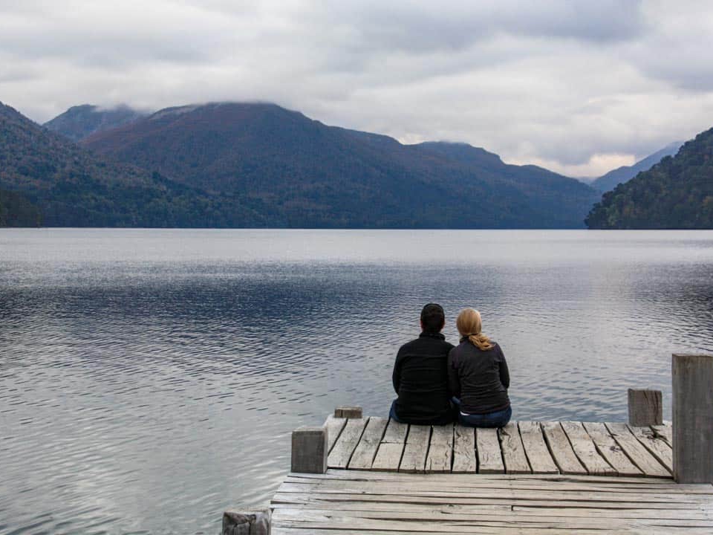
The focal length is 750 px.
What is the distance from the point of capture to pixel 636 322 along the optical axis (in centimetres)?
3961

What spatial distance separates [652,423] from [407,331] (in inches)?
961

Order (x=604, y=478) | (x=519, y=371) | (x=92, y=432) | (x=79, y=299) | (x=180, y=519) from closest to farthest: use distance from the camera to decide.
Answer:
(x=604, y=478), (x=180, y=519), (x=92, y=432), (x=519, y=371), (x=79, y=299)

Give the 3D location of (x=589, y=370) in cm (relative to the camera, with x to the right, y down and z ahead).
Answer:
(817, 361, 2632)

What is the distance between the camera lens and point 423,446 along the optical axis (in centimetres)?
1044

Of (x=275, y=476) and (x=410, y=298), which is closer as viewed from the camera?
(x=275, y=476)

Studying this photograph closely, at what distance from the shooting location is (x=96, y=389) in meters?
22.8

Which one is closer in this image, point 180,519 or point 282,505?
point 282,505

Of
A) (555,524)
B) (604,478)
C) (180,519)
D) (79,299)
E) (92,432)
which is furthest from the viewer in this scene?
(79,299)

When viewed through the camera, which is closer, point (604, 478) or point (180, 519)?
point (604, 478)

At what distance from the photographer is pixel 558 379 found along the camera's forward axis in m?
24.7

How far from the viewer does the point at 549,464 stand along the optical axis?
9653mm

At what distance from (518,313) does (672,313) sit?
8682 mm

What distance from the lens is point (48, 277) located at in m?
68.6

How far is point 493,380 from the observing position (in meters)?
11.1

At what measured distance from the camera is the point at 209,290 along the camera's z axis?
56.0 metres

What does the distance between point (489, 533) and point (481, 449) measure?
8.91 ft

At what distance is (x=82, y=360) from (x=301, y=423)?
489 inches

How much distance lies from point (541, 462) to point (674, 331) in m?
28.8

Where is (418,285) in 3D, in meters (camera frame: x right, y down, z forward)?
(5.05, 1.48, 61.31)

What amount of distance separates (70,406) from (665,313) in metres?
33.7

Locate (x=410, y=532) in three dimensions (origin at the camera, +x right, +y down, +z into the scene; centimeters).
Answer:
(55, 269, 765)

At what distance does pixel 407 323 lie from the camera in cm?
3842
